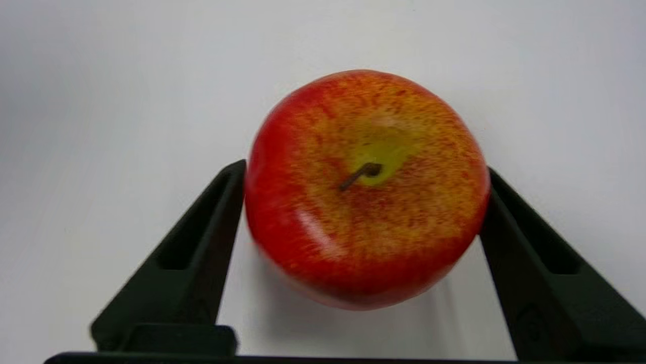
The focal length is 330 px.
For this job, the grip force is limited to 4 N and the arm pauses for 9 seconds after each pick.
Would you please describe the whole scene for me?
A shiny red and yellow apple with a short brown stem sits between the two jaws of a gripper. Behind it is a plain, pale surface with a soft shadow, and nothing else stands out in view.
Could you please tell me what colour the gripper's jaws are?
The gripper's jaws are black.
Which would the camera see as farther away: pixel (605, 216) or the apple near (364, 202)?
Pixel (605, 216)
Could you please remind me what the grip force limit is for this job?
The grip force limit is 4 N.
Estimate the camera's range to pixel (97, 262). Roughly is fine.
6 in
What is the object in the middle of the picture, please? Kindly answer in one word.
Apple
